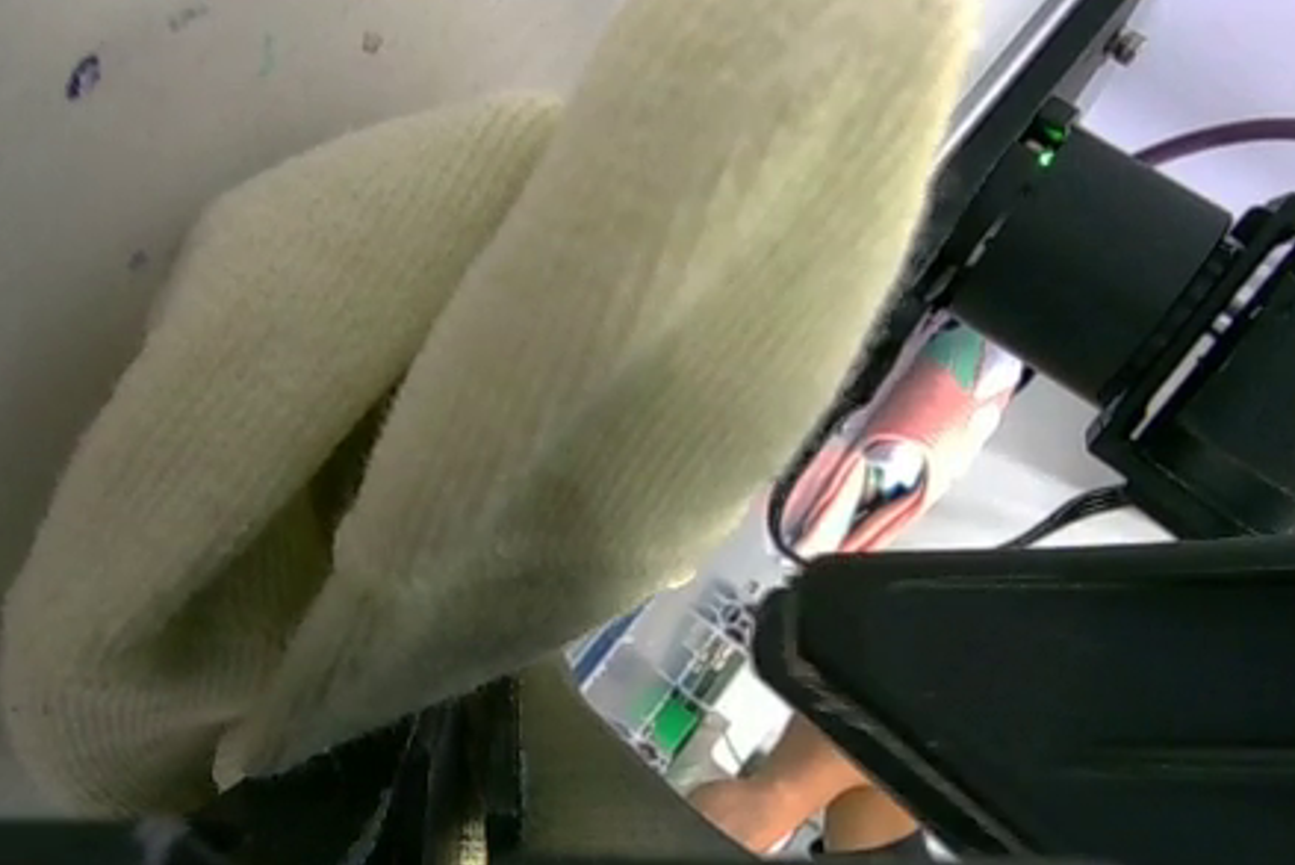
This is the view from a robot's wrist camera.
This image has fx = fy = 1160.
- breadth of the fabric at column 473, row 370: 3.1 cm
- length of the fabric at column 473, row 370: 6.1 cm
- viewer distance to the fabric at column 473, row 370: 5.9 cm
